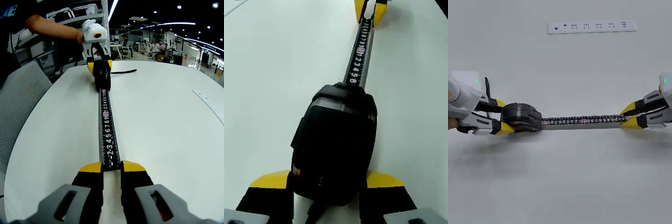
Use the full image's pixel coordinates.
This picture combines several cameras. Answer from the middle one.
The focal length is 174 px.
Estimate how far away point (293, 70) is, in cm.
23.3
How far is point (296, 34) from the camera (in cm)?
29.1
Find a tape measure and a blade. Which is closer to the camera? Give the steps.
Tape measure: pixel (334, 145), depth ≈ 8.4 cm
Blade: pixel (360, 48), depth ≈ 26.2 cm
Comparison: 8.4 < 26.2
Closer to the camera: tape measure
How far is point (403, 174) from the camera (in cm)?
15.1
